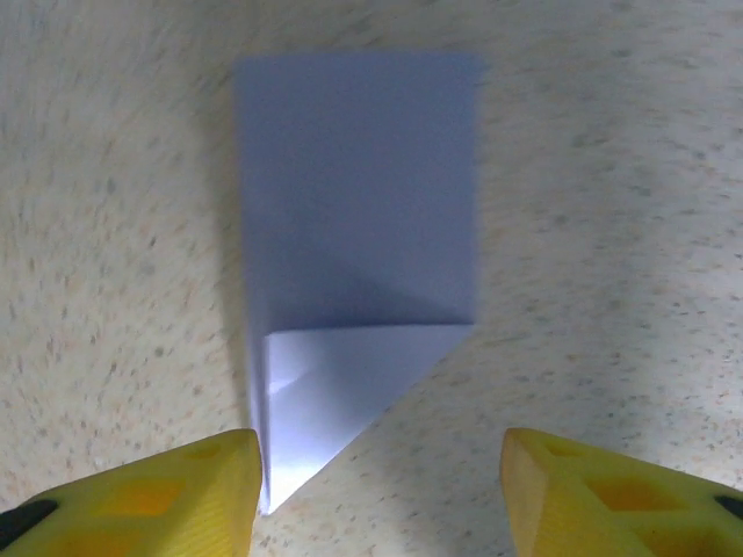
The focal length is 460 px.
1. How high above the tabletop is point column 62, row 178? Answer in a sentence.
Point column 62, row 178 is 0.0 centimeters above the tabletop.
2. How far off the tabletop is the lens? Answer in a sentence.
The camera is 19.1 centimeters above the tabletop.
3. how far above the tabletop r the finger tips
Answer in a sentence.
To bring its tips level with the tabletop, the hand must descend 10.3 centimeters.
